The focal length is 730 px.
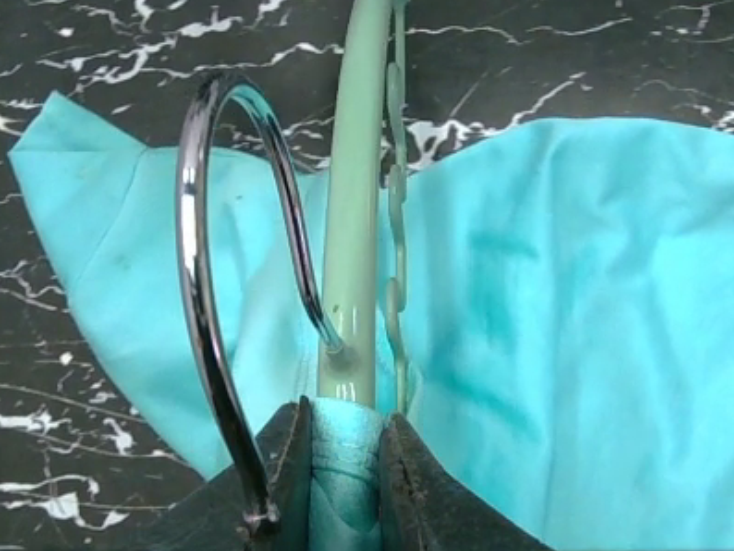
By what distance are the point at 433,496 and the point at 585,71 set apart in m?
0.346

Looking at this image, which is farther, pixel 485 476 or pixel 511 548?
pixel 485 476

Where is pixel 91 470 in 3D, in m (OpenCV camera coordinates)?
(-0.148, 0.105, 0.379)

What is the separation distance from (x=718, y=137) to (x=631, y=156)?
4.3cm

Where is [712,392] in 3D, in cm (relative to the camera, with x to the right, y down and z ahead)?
(17.0, 5.8, 35.3)

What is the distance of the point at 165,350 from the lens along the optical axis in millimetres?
358

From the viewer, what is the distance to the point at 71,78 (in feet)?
1.381

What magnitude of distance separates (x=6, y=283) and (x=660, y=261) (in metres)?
0.351

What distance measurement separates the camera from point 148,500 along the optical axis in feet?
1.226

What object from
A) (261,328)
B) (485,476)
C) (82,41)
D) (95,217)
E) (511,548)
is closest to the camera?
(511,548)

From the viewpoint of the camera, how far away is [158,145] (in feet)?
1.342

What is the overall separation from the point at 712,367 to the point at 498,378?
0.107m

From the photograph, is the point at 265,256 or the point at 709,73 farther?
the point at 709,73

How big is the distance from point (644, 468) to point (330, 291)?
26.0cm

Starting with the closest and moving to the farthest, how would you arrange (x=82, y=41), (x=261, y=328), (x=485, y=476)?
(x=261, y=328) < (x=485, y=476) < (x=82, y=41)

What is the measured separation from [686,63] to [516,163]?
4.35 inches

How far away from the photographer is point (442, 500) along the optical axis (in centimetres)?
9.7

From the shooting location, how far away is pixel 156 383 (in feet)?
1.186

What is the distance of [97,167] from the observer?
39.8 centimetres

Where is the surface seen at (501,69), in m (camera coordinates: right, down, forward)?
(0.072, -0.109, 0.399)

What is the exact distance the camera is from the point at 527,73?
397 mm

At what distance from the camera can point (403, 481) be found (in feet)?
0.335

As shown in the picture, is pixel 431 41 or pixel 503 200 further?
pixel 431 41
